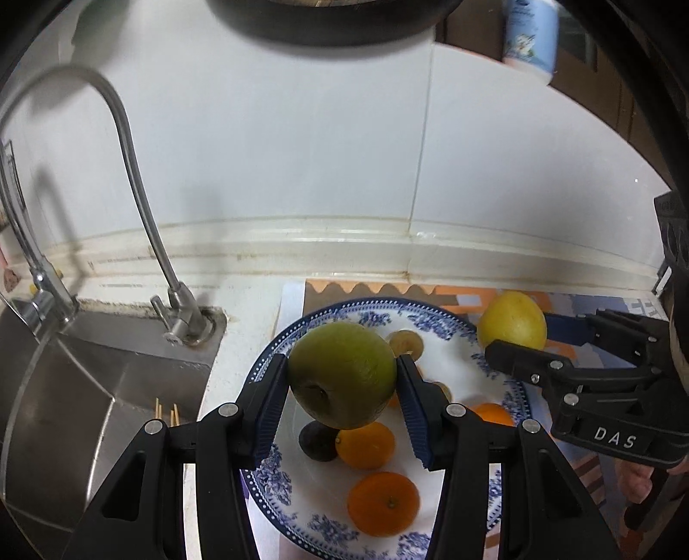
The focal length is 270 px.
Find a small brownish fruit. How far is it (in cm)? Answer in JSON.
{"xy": [406, 343], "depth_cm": 19.2}
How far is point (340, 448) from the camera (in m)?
0.131
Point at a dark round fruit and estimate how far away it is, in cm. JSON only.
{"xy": [316, 441], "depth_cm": 13.9}
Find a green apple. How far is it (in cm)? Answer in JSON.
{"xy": [342, 374], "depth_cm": 9.2}
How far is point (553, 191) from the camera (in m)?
0.219
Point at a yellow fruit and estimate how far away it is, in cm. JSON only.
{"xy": [512, 318], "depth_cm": 13.1}
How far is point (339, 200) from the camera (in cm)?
24.9
